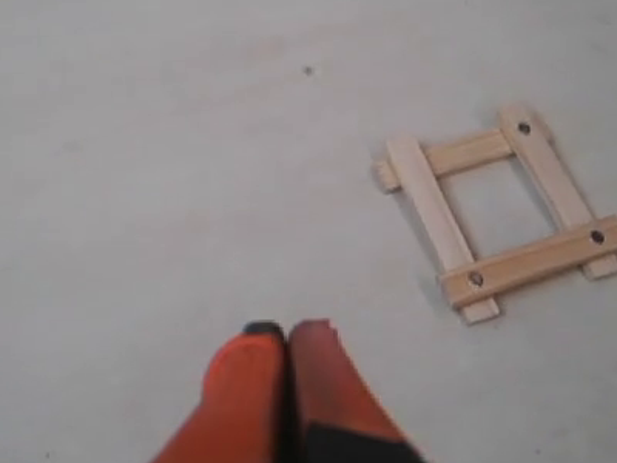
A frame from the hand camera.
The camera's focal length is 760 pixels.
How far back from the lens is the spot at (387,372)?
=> About 38 cm from the camera.
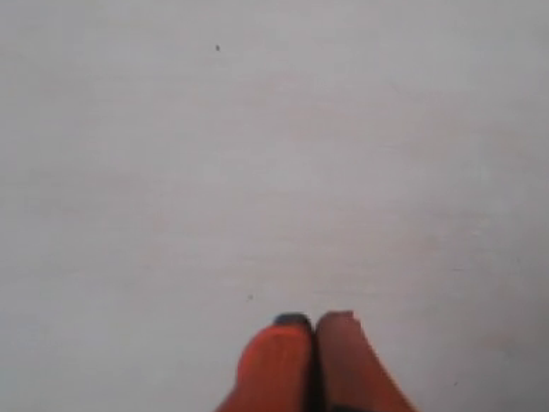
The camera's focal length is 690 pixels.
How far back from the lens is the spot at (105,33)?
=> About 30 cm from the camera.
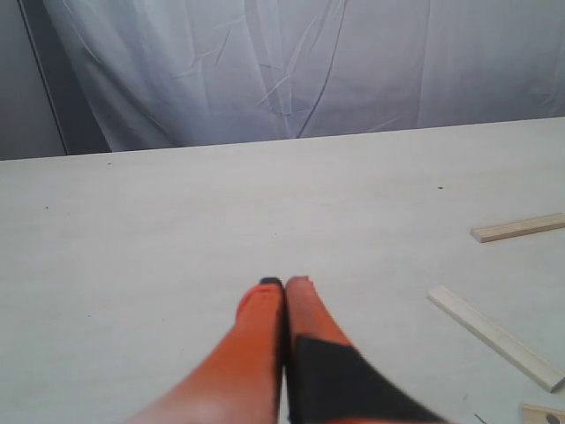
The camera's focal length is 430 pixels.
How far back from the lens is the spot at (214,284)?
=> About 41 cm from the camera.
